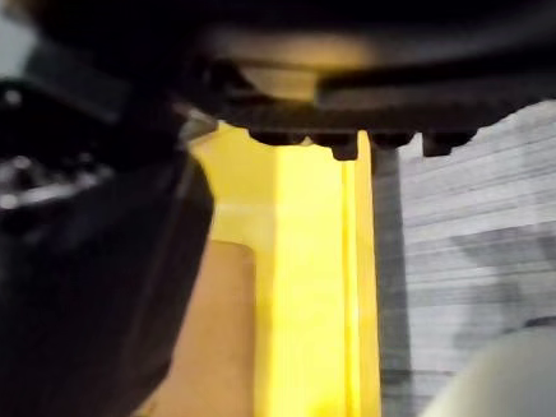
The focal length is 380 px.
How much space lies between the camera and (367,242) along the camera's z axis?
23.01 inches

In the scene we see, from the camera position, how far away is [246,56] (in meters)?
0.06

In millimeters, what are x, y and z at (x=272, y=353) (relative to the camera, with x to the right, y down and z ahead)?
(-9, 235, 623)

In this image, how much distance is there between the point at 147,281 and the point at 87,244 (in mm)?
14

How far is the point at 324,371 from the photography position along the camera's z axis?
1.813 feet

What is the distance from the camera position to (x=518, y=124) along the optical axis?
0.62 meters

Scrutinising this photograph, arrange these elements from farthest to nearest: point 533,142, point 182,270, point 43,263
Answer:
point 533,142
point 182,270
point 43,263

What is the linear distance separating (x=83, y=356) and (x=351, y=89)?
0.06 meters

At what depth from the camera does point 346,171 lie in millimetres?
581

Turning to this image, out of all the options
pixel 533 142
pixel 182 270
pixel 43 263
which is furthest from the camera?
pixel 533 142

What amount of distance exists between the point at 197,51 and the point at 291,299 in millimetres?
584

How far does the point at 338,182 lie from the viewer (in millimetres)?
586

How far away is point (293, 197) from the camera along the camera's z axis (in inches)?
25.28

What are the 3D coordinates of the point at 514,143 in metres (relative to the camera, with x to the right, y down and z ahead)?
(0.403, -0.111, 0.618)

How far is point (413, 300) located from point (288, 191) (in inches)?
12.10

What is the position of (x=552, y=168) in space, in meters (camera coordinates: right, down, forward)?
(0.439, -0.063, 0.572)

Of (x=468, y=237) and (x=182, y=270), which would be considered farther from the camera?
(x=468, y=237)

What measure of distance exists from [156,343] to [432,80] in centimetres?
6.9

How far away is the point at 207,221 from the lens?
82 mm

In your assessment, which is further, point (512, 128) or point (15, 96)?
point (512, 128)

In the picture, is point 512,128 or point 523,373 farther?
point 512,128

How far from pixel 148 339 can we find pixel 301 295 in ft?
1.78

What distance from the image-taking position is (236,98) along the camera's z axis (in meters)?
0.07
